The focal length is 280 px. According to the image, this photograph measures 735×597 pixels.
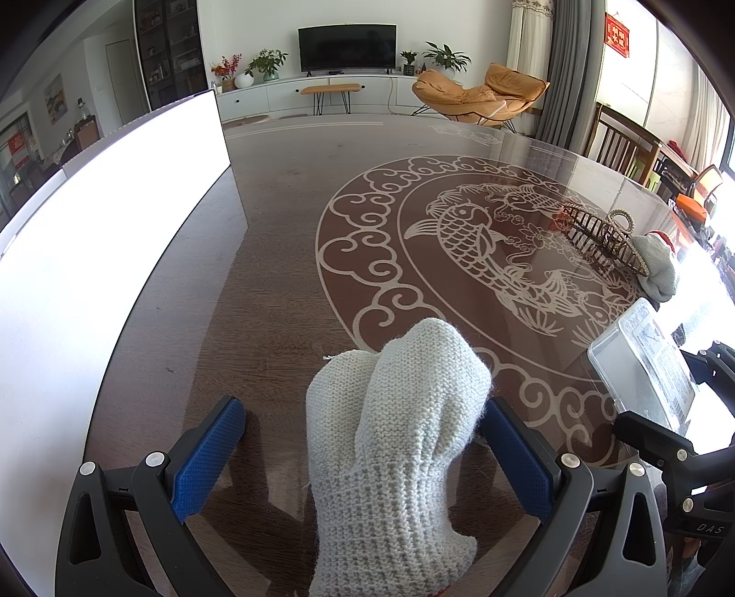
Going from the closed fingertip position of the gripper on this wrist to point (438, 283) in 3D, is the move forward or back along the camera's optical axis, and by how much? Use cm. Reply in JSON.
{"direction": "forward", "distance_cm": 2.9}

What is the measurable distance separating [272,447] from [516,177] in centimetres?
33.9

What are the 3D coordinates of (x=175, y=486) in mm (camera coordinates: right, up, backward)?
(-49, -45, -54)

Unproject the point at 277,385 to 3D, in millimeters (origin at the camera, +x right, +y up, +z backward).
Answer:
(-38, -31, -124)

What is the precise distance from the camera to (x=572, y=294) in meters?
0.155

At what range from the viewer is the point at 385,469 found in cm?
6.7

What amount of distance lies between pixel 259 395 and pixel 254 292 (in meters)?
0.064

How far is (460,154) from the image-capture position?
11.27 inches

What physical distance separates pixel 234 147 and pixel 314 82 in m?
2.481

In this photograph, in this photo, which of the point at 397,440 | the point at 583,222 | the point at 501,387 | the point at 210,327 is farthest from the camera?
the point at 583,222

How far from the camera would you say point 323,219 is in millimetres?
198

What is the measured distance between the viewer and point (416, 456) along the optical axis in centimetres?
6.6

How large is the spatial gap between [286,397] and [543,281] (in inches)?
6.82

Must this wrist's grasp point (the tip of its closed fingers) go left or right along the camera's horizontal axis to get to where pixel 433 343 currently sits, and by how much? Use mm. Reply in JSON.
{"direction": "right", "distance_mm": 23}

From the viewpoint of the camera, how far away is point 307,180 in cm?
23.8

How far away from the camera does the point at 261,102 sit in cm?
202.6

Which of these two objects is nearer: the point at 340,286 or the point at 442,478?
the point at 442,478

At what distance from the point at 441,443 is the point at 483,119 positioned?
186.9 centimetres

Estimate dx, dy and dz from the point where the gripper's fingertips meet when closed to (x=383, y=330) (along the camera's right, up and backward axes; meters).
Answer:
(0.012, 0.029, -0.010)

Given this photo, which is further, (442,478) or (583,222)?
(583,222)

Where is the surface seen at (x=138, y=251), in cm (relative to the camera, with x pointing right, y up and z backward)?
(-15.6, 4.7, -15.1)

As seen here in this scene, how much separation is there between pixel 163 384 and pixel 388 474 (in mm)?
125

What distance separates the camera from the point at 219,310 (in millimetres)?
150

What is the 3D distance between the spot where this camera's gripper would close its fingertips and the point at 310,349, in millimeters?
31

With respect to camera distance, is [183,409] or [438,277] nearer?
[183,409]

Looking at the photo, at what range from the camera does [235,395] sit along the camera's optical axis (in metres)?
0.120

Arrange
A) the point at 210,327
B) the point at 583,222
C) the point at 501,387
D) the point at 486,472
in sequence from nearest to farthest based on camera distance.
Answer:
1. the point at 486,472
2. the point at 501,387
3. the point at 210,327
4. the point at 583,222
